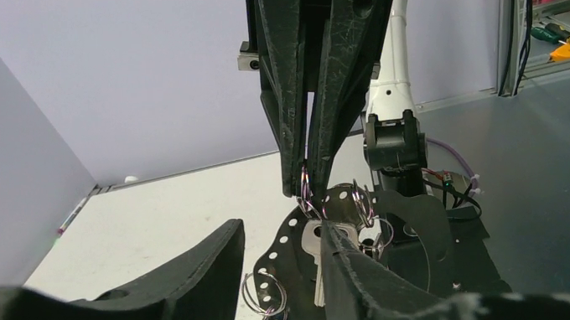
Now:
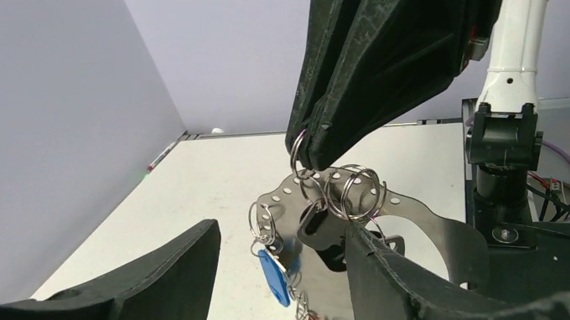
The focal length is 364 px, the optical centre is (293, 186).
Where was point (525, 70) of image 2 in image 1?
[399, 82]
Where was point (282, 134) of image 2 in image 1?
[200, 171]
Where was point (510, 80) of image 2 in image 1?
[388, 92]
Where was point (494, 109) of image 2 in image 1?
[381, 118]
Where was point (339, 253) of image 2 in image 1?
moved
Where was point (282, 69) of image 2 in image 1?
[187, 108]
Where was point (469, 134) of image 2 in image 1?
[365, 143]
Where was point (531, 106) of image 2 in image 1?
[410, 112]
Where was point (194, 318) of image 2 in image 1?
on the gripper
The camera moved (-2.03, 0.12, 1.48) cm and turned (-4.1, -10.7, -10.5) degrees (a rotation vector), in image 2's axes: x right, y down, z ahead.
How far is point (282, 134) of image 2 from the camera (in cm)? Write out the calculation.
Same point in image 1: (200, 171)
Lens distortion: small
Corrected for the turn = (200, 171) rotated by (4.1, 10.7, 10.5) degrees = (276, 135)
Shift in x = 276 - 282 = -6 px, too small to triangulate
Estimated depth ≈ 87.6 cm
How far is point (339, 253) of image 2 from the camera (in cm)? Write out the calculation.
Same point in image 1: it moved, so can't triangulate
Estimated depth ≈ 16.4 cm
